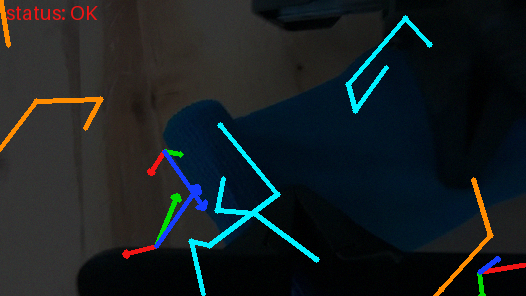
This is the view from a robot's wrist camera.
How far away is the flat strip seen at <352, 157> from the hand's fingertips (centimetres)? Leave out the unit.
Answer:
3.1
